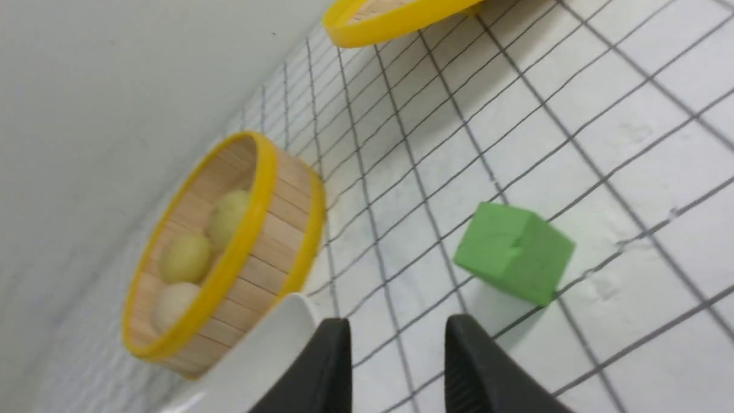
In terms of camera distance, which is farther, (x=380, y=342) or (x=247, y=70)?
(x=247, y=70)

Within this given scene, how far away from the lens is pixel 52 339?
3.494 ft

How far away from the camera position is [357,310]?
361 millimetres

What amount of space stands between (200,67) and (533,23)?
1.786 feet

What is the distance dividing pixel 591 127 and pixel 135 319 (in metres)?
0.418

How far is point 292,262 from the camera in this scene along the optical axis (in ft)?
1.398

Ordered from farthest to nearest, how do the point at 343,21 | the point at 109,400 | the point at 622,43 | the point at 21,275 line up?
the point at 21,275 > the point at 109,400 > the point at 343,21 > the point at 622,43

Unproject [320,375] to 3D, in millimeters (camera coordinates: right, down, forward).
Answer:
(-8, 28, 89)

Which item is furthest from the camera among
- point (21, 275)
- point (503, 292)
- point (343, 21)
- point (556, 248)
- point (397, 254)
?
point (21, 275)

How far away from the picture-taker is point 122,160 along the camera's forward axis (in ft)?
2.836

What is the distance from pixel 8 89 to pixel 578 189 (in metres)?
0.804

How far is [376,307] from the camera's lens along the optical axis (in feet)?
1.140

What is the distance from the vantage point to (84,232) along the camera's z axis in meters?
0.937

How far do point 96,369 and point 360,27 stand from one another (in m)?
0.643

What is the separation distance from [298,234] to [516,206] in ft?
0.634

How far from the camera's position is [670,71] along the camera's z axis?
0.271 m

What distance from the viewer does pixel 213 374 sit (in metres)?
0.429

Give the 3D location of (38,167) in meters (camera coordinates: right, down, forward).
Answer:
(-0.506, -0.060, 0.853)

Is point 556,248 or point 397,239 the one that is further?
point 397,239

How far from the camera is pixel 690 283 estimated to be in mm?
209

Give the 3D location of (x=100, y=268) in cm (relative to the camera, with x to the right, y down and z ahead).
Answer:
(-47.6, 11.1, 98.5)

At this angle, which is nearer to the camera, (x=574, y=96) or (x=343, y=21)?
(x=574, y=96)
